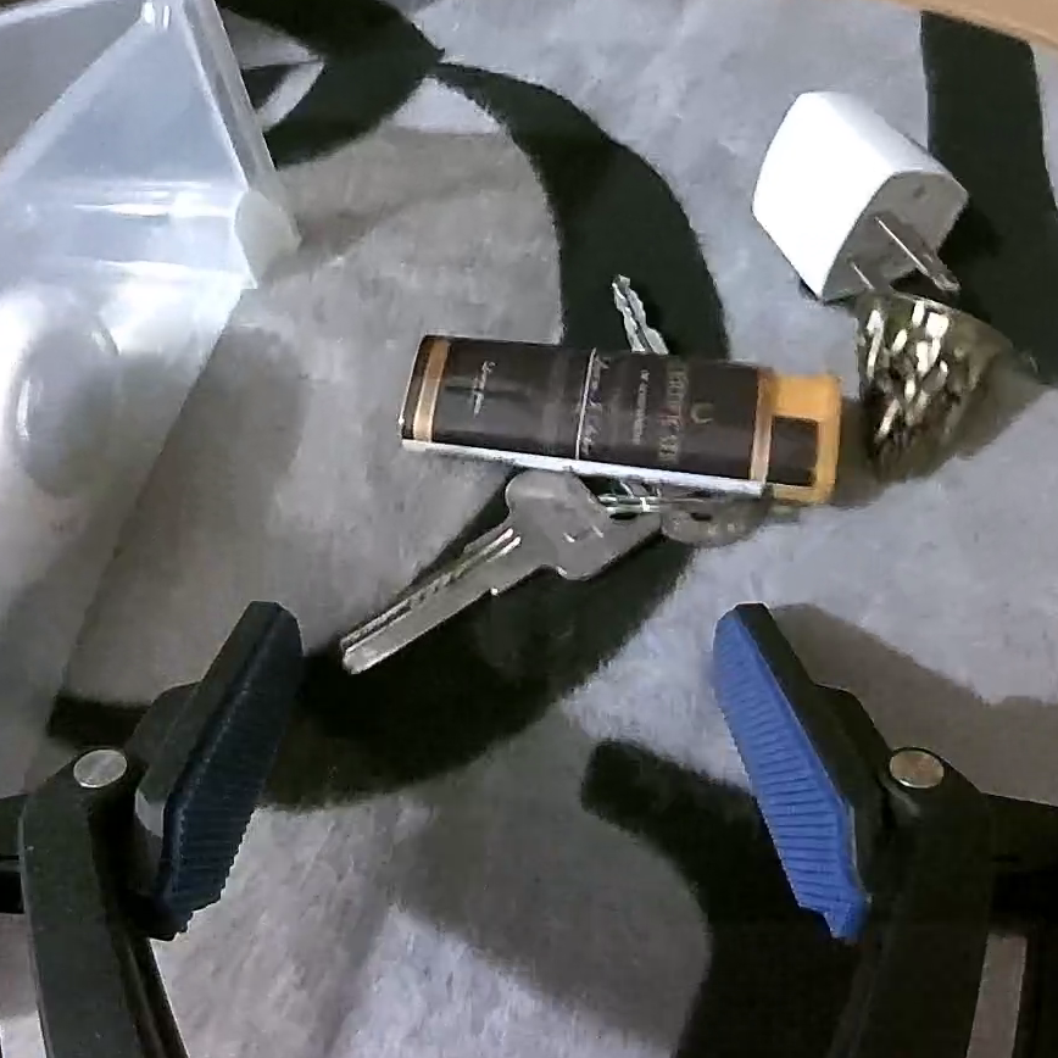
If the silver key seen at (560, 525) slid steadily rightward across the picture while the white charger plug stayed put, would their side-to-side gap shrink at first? Yes.
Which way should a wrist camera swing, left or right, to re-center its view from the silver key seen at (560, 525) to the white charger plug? Right.
